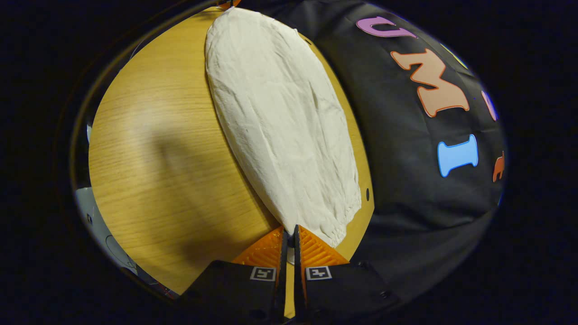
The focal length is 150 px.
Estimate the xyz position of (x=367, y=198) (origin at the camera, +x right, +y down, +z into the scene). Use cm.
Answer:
(30.5, 14.4, 49.7)

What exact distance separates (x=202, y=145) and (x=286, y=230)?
0.368ft

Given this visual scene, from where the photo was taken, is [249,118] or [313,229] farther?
[313,229]

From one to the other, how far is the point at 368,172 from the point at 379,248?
51.2 centimetres

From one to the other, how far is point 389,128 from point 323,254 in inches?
22.95

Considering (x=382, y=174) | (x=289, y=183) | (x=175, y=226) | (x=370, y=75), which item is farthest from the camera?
(x=382, y=174)

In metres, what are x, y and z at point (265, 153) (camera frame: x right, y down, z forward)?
(-0.022, -0.013, 0.129)

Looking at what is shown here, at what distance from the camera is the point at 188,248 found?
2.66 inches

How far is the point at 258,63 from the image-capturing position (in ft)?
0.473

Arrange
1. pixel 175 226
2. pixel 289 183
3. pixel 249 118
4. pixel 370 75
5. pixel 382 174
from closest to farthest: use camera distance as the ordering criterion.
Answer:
1. pixel 175 226
2. pixel 249 118
3. pixel 289 183
4. pixel 370 75
5. pixel 382 174

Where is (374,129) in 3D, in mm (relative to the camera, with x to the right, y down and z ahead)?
(352, -172, 512)

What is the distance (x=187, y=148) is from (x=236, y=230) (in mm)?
82

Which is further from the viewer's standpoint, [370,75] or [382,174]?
[382,174]

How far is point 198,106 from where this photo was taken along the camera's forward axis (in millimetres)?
92

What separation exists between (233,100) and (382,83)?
0.606m

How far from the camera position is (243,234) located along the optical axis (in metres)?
0.106

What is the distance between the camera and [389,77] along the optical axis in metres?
0.368

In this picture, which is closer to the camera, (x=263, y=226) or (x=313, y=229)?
(x=263, y=226)

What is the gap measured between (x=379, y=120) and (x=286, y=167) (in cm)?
53.1

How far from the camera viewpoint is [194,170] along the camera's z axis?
88mm

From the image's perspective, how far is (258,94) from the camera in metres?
0.140

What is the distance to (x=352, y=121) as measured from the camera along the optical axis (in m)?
0.480

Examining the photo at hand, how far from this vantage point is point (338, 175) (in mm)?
263
